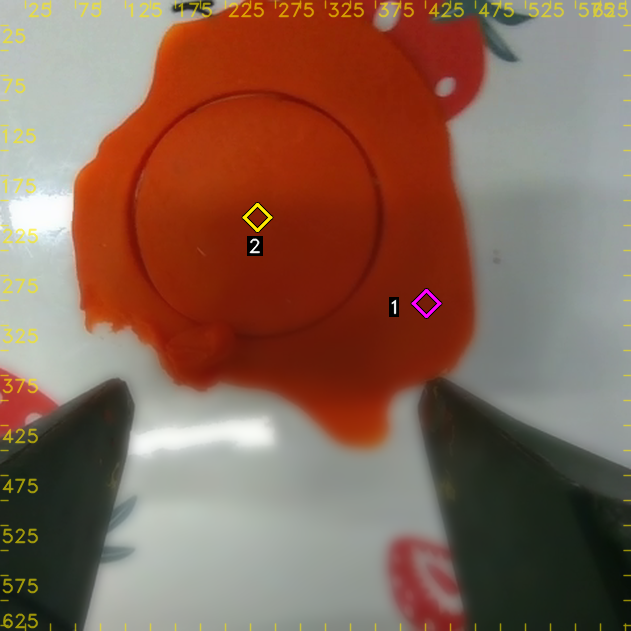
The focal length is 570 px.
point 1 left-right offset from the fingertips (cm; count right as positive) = 4.3
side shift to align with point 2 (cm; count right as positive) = -0.5
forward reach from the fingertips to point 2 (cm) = 3.9
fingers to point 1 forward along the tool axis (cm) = 2.6
